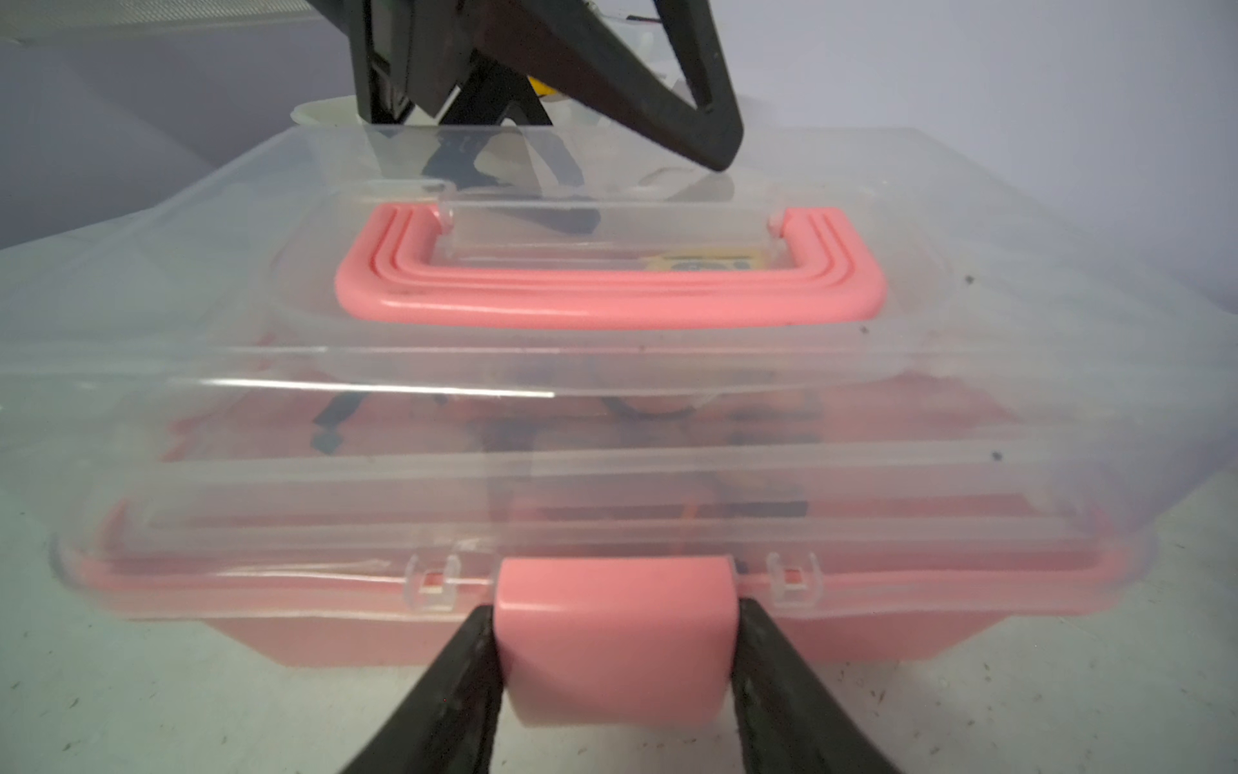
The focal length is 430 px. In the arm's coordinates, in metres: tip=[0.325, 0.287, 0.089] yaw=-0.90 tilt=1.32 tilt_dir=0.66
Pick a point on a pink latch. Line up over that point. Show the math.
Pink latch: pixel (612, 633)
Where the gripper would land: (616, 630)
Gap right in the picture ≈ -0.001 m
Gap up in the picture ≈ -0.007 m
Picture right, in the arm's axes = (cos(yaw), sin(yaw)) = (cos(-0.90), sin(-0.90)) = (0.622, -0.783)
Picture up, in the arm's axes = (-sin(yaw), cos(yaw)) = (0.783, 0.622)
Move = gap right × picture right + gap up × picture up = -0.001 × (0.622, -0.783) + (-0.007) × (0.783, 0.622) = (-0.006, -0.004) m
Goal = tip + move = (0.325, 0.287) + (-0.006, -0.004) = (0.319, 0.283) m
Length of the move = √((-0.006)² + (-0.004)²) = 0.007 m
Lined up to begin with (within 0.02 m)? 0.007 < 0.02, so yes
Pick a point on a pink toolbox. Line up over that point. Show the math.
Pink toolbox: pixel (513, 331)
Where the gripper would land: (616, 630)
Gap right in the picture ≈ -0.024 m
Gap up in the picture ≈ 0.038 m
Picture right, in the arm's axes = (cos(yaw), sin(yaw)) = (cos(-0.90), sin(-0.90)) = (0.622, -0.783)
Picture up, in the arm's axes = (-sin(yaw), cos(yaw)) = (0.783, 0.622)
Move = gap right × picture right + gap up × picture up = -0.024 × (0.622, -0.783) + 0.038 × (0.783, 0.622) = (0.015, 0.042) m
Goal = tip + move = (0.325, 0.287) + (0.015, 0.042) = (0.340, 0.329) m
Length of the move = √(0.015² + 0.042²) = 0.045 m
Lined up to begin with (within 0.02 m)? 0.045 ≥ 0.02, so no
